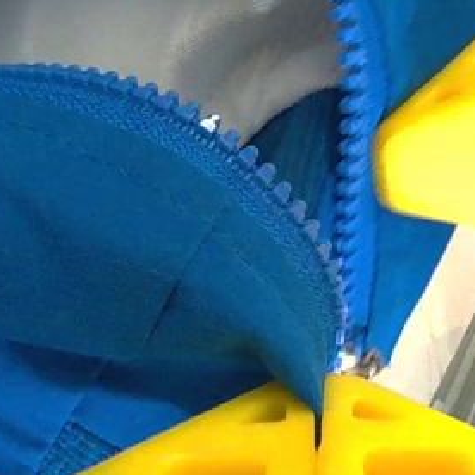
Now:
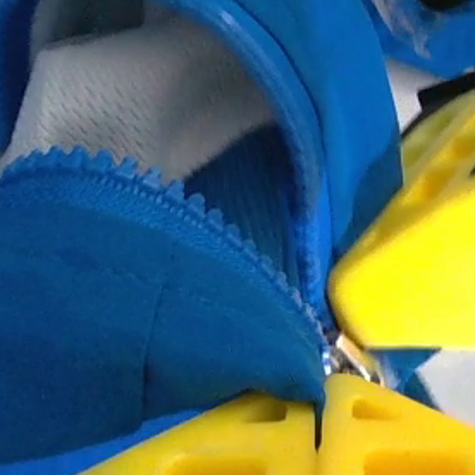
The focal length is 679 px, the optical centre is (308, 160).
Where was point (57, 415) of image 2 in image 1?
moved
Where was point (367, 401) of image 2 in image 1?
on the gripper
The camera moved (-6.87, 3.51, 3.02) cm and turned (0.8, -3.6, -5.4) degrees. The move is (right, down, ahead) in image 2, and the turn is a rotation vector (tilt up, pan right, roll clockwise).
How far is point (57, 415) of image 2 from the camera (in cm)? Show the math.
Match in image 1: it moved, so can't triangulate
Depth by eye: about 8.1 cm
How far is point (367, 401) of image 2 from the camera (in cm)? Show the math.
Match in image 1: it moves with the camera, so can't triangulate
Depth by eye: about 8.2 cm
